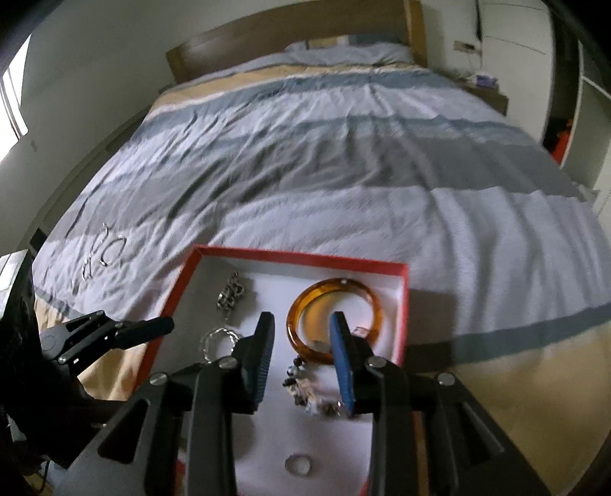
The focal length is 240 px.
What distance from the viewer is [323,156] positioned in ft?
1.094

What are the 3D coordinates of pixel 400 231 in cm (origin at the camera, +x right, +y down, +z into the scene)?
(9.9, -2.6, 22.1)

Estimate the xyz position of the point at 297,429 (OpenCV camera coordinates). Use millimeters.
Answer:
(-3, 131, 144)

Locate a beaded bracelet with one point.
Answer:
[309, 397]

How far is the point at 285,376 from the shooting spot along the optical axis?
0.171 meters

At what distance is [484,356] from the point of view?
12.8 centimetres

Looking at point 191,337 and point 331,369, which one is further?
point 191,337

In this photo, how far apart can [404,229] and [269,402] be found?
0.668ft

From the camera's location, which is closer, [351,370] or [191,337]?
[351,370]

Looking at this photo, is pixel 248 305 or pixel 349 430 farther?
pixel 248 305

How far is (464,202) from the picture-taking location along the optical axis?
0.222 m

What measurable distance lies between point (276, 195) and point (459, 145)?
32.0cm

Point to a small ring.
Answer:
[299,464]

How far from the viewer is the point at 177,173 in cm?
43.0

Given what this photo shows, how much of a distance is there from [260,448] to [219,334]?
11.3 centimetres

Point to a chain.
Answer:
[104,253]

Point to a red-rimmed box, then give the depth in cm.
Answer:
(290, 257), 19.8 cm

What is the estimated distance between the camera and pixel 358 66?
0.878m

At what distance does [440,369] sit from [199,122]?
915 millimetres

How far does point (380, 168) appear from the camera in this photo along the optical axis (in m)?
0.287

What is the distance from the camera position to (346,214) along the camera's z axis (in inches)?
9.74

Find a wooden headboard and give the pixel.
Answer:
[290,34]

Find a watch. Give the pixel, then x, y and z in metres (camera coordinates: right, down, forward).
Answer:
(231, 293), at (-0.069, 0.036, 0.220)
